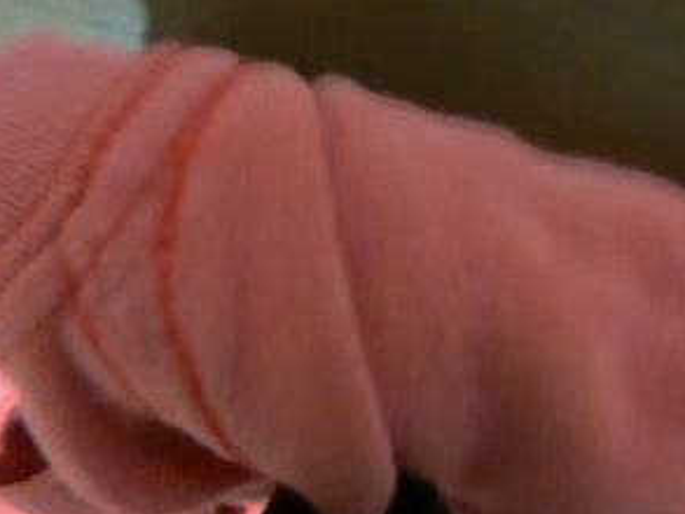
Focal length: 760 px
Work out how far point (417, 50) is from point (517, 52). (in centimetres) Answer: 1.4 centimetres.
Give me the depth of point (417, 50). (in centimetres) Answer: 10.4 centimetres.
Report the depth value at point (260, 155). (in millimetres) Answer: 91 millimetres.
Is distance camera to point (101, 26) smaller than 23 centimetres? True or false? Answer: True.
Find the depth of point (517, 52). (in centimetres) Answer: 10.4 centimetres.
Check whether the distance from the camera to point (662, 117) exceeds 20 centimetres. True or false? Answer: False.
